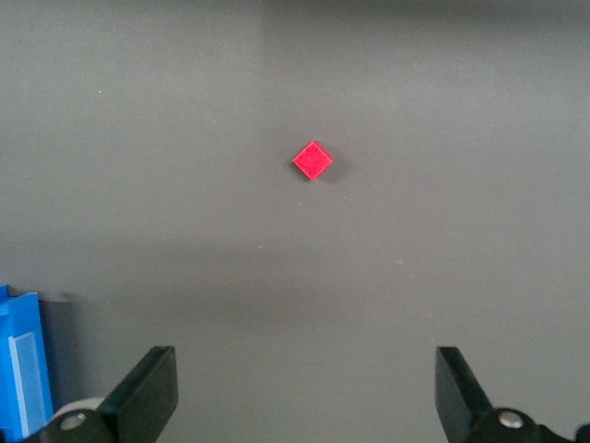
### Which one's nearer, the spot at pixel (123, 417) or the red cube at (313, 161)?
The spot at pixel (123, 417)

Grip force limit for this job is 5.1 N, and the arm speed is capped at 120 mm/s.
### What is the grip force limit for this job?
The grip force limit is 5.1 N.

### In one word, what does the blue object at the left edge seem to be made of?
Plastic

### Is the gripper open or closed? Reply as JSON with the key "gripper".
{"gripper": "open"}

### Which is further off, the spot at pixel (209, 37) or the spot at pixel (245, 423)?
The spot at pixel (245, 423)

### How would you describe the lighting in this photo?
Dim and soft

